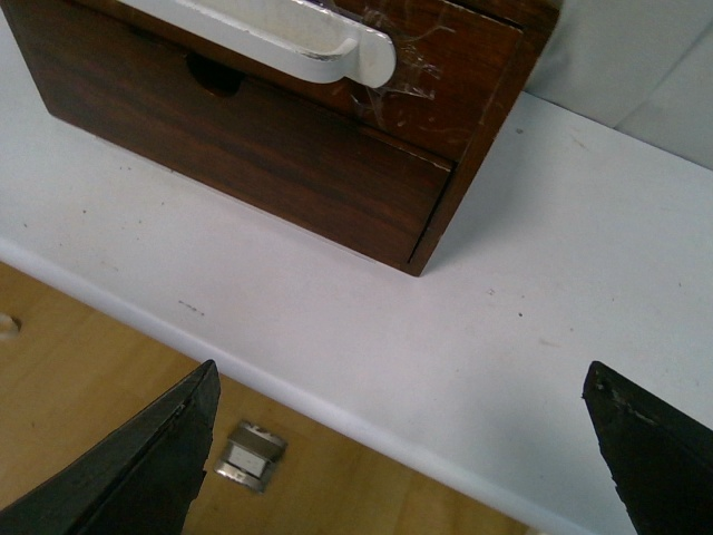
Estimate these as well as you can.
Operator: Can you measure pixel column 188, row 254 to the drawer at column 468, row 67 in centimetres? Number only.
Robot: 23.0
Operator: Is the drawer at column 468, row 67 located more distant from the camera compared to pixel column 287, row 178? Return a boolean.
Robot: false
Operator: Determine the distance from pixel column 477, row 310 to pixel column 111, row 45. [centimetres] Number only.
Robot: 31.9
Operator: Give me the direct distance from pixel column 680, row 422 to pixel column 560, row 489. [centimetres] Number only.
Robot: 24.6
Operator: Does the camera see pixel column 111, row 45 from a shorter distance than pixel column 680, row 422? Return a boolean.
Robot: false
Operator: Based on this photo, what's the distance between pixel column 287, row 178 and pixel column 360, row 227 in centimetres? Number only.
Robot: 6.4
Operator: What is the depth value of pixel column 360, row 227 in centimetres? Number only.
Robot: 33.2
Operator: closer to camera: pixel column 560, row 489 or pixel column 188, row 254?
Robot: pixel column 560, row 489
